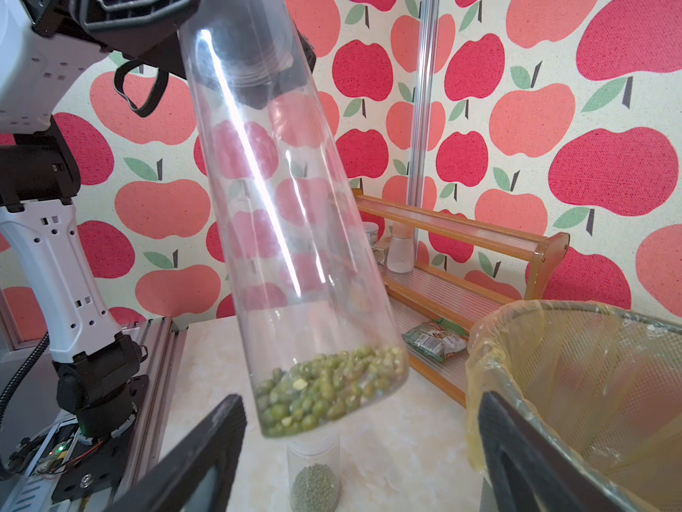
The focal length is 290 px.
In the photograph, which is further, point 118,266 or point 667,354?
point 118,266

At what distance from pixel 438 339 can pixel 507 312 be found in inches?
14.40

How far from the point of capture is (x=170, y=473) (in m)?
0.066

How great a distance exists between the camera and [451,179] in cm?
80.9

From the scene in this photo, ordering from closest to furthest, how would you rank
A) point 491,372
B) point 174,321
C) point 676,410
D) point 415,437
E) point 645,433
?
point 491,372, point 676,410, point 645,433, point 415,437, point 174,321

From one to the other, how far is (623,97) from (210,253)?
913 millimetres

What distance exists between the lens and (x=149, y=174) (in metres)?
0.668

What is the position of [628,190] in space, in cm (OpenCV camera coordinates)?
(48.7, -10.3, 44.9)

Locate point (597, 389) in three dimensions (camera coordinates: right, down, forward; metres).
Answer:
(0.283, 0.137, 0.301)

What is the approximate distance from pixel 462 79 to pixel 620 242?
0.524 m

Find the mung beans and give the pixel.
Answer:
[327,390]

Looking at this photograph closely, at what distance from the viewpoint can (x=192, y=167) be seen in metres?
0.696

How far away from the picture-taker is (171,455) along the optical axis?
0.232ft

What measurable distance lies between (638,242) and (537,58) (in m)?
0.391

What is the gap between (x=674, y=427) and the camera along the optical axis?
0.259 meters

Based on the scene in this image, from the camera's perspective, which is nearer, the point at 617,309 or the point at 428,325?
the point at 617,309

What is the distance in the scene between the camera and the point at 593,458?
1.038 feet

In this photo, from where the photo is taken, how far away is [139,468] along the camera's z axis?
43.8 centimetres

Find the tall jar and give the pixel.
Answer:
[284, 221]
